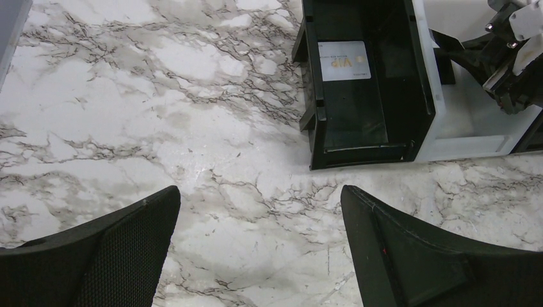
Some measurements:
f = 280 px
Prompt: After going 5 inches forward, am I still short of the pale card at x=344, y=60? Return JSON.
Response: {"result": true}

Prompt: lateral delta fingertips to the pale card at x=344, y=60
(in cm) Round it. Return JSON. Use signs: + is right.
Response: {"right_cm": 10}

